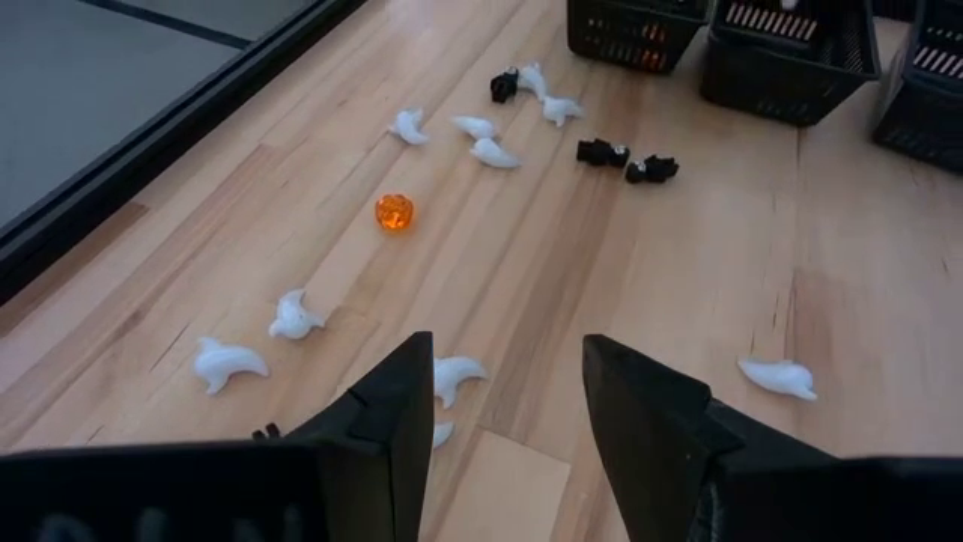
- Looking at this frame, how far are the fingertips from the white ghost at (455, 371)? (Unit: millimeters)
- 130 millimeters
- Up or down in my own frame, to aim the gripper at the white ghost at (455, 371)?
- down
